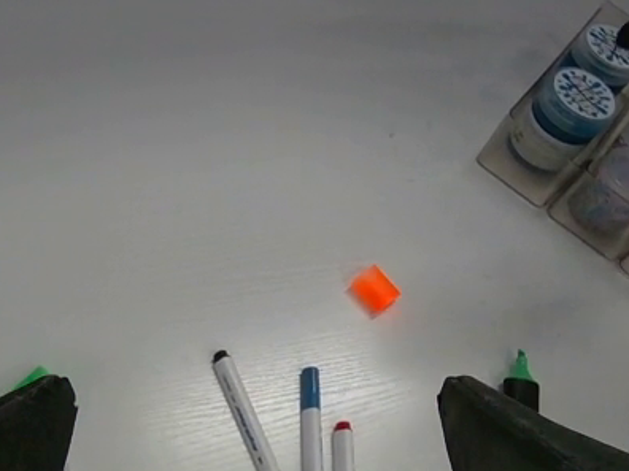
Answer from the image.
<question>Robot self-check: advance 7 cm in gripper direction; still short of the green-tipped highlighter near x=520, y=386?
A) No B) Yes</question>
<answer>B</answer>
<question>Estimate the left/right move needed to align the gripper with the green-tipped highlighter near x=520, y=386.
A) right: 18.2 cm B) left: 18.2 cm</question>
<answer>A</answer>
